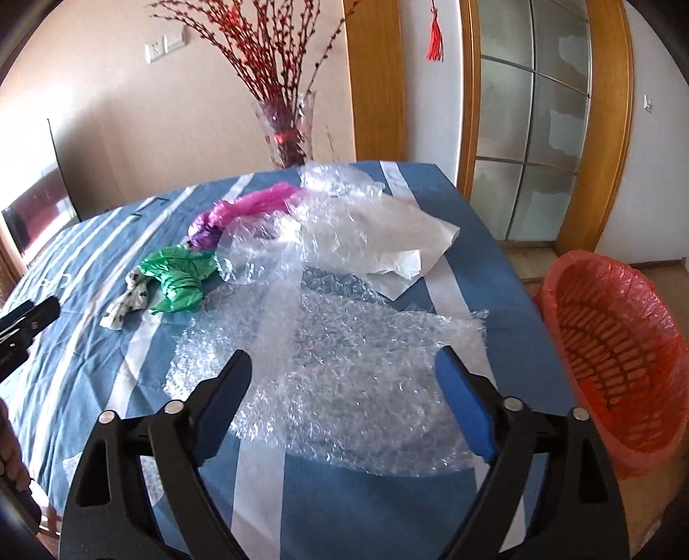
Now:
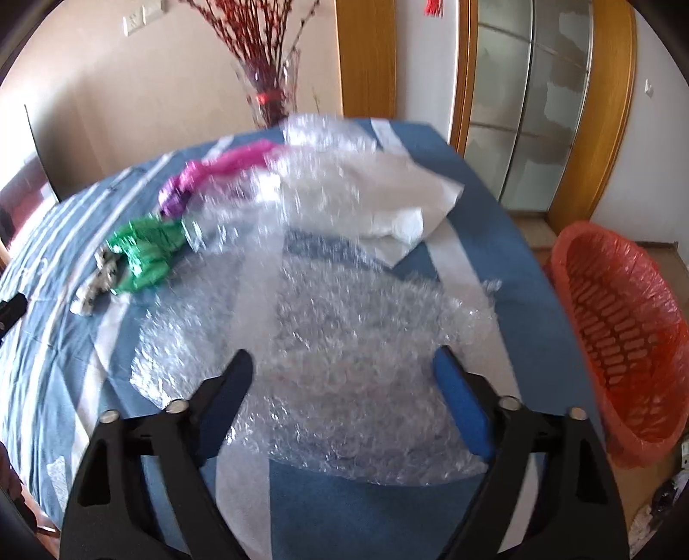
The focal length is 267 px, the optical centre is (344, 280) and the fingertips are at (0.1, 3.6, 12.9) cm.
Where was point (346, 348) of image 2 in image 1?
[353, 364]
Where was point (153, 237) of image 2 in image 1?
[182, 265]
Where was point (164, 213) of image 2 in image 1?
[192, 244]
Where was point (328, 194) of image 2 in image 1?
[340, 238]
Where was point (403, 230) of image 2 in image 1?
[404, 269]
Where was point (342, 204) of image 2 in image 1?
[352, 247]
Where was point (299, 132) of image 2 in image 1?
[315, 179]
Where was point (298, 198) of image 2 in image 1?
[315, 241]
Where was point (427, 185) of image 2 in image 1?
[427, 227]
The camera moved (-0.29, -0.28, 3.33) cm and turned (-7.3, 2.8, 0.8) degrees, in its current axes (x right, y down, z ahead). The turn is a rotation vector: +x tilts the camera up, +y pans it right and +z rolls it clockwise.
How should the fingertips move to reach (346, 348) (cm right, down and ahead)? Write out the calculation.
Same point in image 1: (353, 364)
Lens distortion: too large to triangulate
Depth ~ 13.7 cm
Right of the camera = (x - centre x) * depth / focal length = (346 - 344) * 13.7 / 267 = 0.1 cm
Down from the camera = (y - centre y) * depth / focal length = (348 - 280) * 13.7 / 267 = 3.5 cm
Offset = (right, down, depth) - fingertips = (0.1, 3.5, 13.7) - (0.1, 3.6, 12.9) = (0.0, -0.1, 0.8) cm
Between the fingers? maybe
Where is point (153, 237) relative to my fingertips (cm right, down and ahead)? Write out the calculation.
Same point in image 1: (182, 265)
Lens distortion: too large to triangulate
Depth ~ 18.7 cm
Right of the camera ~ -16.7 cm
Down from the camera ~ -3.8 cm
Offset = (right, down, depth) - fingertips = (-16.7, -3.8, 18.7) - (0.1, 3.6, 12.9) = (-16.8, -7.4, 5.8) cm
Between the fingers? no
